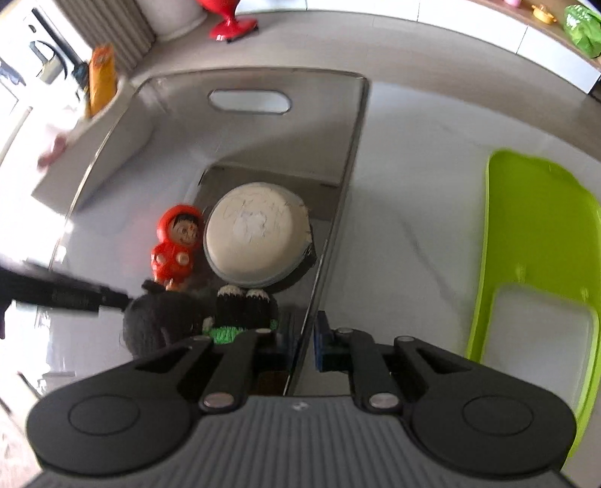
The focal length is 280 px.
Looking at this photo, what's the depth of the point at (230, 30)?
109.6 centimetres.
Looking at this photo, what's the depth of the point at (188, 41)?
124.3 centimetres.
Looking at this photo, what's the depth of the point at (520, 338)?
20.6 centimetres.
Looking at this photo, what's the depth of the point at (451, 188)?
27.5 centimetres.
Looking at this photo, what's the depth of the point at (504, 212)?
25.5 centimetres.
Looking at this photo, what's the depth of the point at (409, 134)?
30.3 centimetres.
